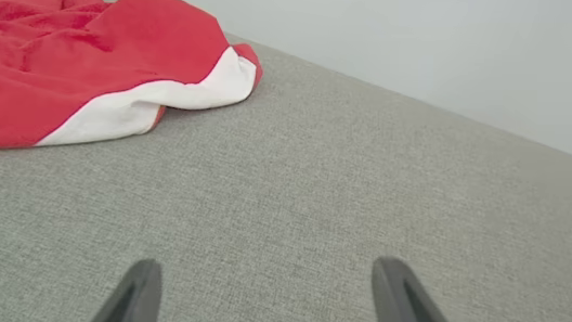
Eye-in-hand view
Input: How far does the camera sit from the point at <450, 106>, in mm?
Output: 681 millimetres
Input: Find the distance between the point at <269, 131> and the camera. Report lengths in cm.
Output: 35.4 centimetres
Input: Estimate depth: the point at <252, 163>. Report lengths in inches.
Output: 12.5 inches
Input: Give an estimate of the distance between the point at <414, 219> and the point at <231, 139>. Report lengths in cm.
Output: 12.1 centimetres
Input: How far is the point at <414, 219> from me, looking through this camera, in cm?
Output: 31.0 centimetres
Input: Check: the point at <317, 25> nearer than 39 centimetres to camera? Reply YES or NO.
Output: NO
